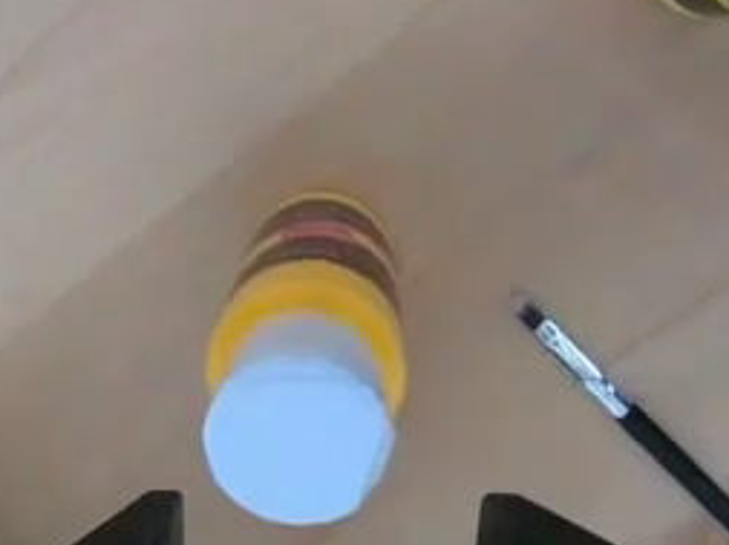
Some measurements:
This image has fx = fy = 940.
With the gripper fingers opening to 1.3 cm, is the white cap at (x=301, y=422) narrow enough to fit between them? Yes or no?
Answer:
No
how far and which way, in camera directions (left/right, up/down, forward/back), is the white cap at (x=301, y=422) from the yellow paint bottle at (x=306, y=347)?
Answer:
0.1 cm to the left; 1.1 cm down; 0.2 cm back
